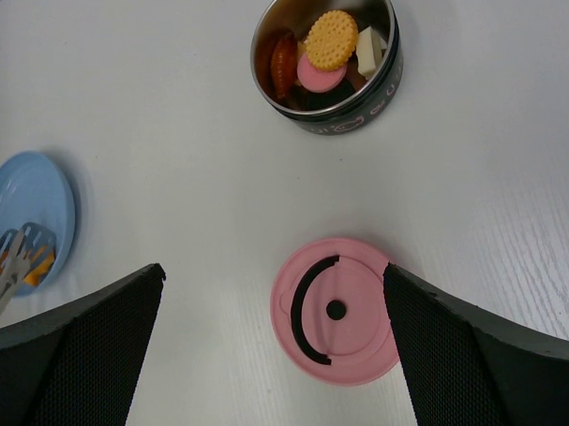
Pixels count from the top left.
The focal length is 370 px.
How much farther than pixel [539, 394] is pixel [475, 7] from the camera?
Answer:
24.1 cm
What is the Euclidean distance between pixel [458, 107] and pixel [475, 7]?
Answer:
8.4 cm
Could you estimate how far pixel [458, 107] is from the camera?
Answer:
29.9 cm
